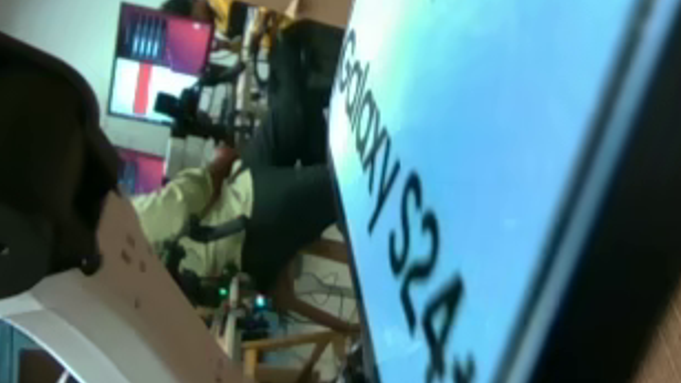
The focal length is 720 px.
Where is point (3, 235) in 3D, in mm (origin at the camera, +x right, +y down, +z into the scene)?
(-122, 16, 276)

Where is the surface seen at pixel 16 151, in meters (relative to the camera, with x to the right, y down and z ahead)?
(-0.120, -0.015, 0.279)

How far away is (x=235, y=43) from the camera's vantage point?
11.235ft

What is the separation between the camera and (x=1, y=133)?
0.916 ft

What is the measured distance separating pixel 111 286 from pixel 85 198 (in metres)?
0.04

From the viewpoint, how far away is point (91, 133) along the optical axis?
12.69 inches

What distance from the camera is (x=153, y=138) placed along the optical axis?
9.062 ft

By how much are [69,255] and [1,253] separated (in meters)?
0.03

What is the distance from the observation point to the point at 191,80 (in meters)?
2.82

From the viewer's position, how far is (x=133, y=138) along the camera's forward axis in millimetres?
2739

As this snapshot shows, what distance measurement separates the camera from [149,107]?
2797 mm

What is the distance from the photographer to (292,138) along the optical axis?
7.664 feet

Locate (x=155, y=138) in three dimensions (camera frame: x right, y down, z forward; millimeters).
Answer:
(-682, -203, 2763)

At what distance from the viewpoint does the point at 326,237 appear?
202.6 centimetres
